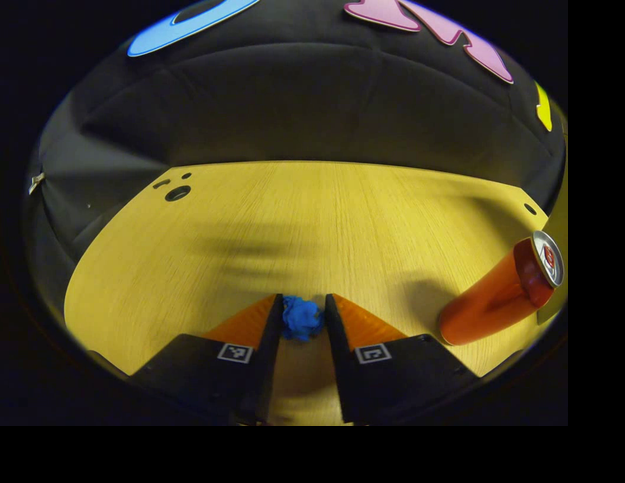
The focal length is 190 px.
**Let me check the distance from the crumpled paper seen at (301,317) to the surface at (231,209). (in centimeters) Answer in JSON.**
{"estimate_cm": 19.1}

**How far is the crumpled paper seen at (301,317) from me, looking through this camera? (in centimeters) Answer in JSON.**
{"estimate_cm": 11.3}

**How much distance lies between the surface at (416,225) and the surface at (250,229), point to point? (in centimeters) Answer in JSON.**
{"estimate_cm": 21.2}

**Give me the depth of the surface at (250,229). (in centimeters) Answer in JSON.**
{"estimate_cm": 22.2}

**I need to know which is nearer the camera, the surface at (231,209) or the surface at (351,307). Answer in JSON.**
{"estimate": "surface at (351,307)"}

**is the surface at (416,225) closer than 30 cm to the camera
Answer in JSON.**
{"estimate": true}

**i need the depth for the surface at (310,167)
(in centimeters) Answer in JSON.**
{"estimate_cm": 34.4}

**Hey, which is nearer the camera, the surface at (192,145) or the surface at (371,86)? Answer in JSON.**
{"estimate": "surface at (371,86)"}

